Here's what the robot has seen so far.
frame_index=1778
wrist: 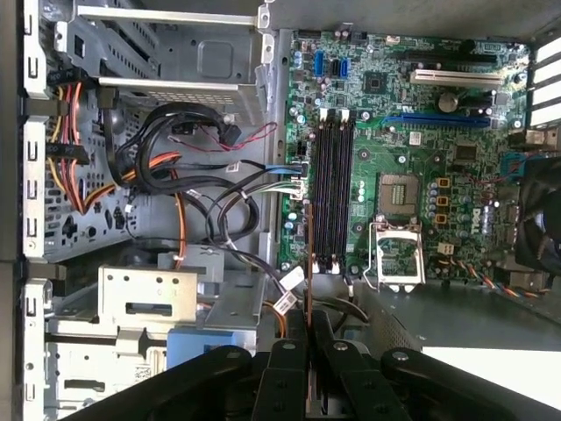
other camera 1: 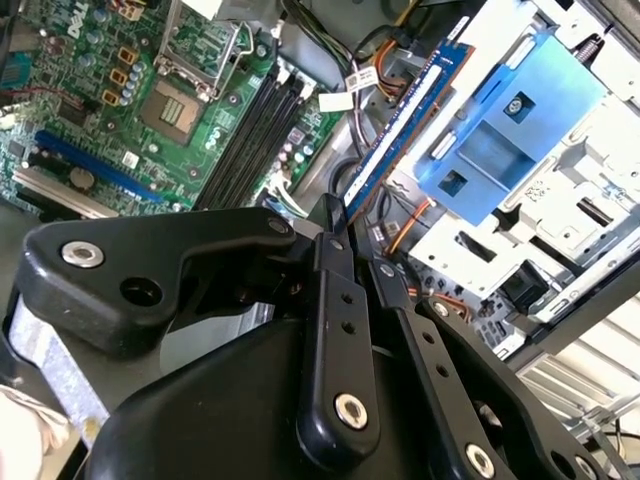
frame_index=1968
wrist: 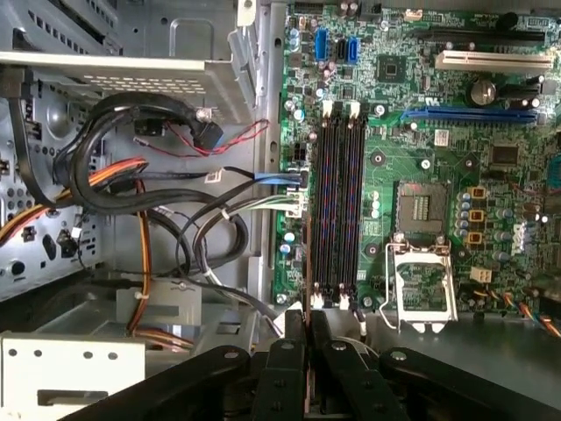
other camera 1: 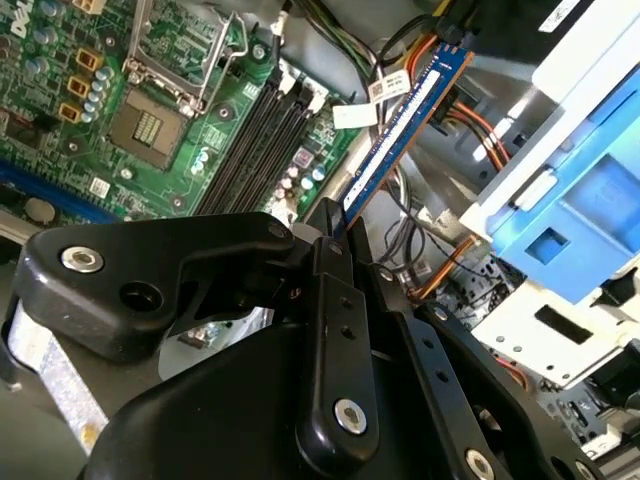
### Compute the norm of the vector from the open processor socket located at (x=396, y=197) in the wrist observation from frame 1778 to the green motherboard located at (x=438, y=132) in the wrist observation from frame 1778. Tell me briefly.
Approximately 3.1 inches.

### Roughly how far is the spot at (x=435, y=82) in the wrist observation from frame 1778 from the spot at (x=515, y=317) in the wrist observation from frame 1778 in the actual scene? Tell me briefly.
About 8.9 inches apart.

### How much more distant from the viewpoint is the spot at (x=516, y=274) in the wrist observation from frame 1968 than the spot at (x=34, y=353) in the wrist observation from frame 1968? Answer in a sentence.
The spot at (x=516, y=274) in the wrist observation from frame 1968 is 5.8 inches farther back.

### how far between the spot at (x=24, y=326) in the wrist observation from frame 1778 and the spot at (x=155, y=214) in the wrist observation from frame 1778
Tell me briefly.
~6.8 inches

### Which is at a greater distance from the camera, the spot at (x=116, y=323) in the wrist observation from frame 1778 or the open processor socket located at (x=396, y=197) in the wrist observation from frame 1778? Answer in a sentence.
The open processor socket located at (x=396, y=197) in the wrist observation from frame 1778 is farther.

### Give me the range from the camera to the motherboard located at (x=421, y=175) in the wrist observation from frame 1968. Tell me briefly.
Roughly 11.1 inches.

